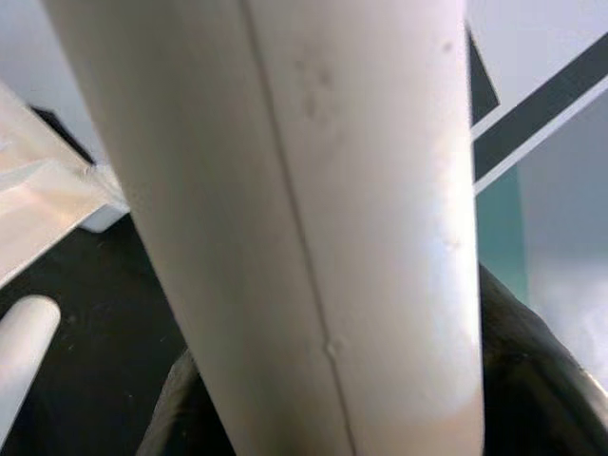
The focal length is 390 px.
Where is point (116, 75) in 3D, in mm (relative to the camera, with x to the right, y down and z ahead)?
(-23, -18, 47)

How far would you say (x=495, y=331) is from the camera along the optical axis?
0.060 meters

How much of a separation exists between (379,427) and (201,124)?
48mm

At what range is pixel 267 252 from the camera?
52 millimetres

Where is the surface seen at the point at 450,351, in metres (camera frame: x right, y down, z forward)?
(0.021, 0.018, 0.054)

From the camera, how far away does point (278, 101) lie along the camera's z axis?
0.047 meters

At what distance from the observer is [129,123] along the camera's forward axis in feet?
0.162

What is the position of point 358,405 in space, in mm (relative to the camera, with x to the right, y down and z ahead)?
(7, 25, 54)

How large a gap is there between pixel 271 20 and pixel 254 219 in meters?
0.024

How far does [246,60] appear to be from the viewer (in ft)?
0.146

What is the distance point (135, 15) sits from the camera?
1.67 inches

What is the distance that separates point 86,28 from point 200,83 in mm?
15

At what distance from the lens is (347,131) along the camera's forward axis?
4.9 centimetres

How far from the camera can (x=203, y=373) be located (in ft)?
0.200

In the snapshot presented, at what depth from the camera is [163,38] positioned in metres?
0.044
